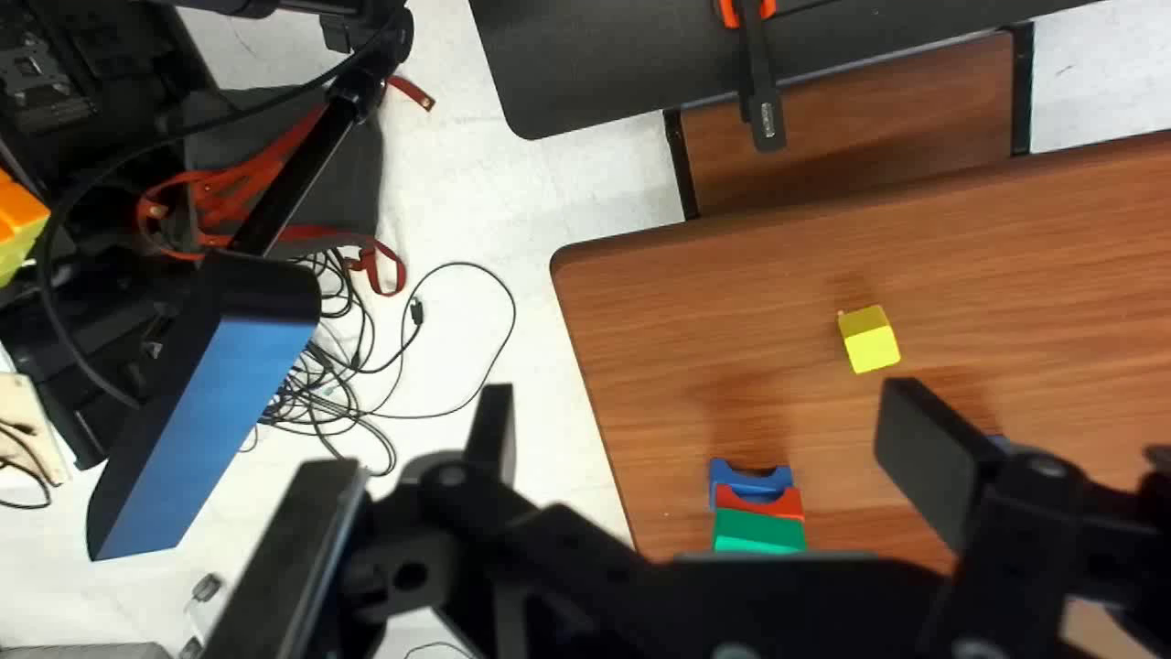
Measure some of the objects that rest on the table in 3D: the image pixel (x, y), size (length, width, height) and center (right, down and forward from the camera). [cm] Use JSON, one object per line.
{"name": "red arch block", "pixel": [789, 505], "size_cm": [5.8, 1.0, 5.7], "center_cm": [13.3, 12.1, 51.3]}
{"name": "blue arch block", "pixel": [755, 489], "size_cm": [6.3, 2.5, 3.2], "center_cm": [12.9, 11.6, 52.6]}

